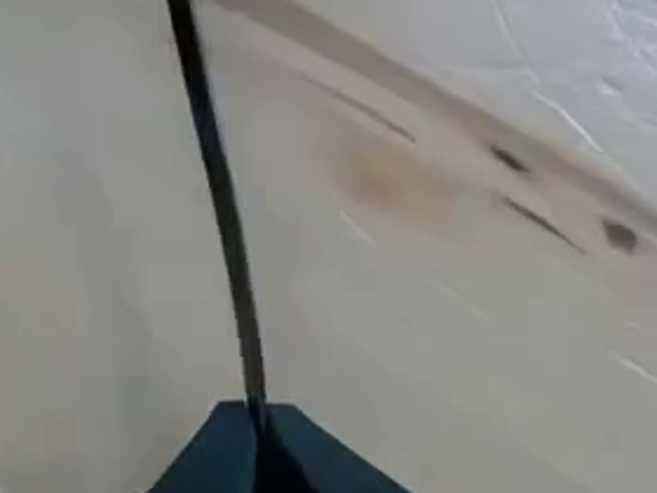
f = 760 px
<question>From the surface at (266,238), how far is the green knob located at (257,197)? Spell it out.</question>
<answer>not in this picture</answer>
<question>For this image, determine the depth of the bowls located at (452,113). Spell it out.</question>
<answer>bowls not visible</answer>
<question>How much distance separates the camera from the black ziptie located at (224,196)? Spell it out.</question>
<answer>twelve centimetres</answer>
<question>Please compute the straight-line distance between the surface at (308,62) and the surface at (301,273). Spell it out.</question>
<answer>four centimetres</answer>
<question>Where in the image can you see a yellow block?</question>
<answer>not in view</answer>
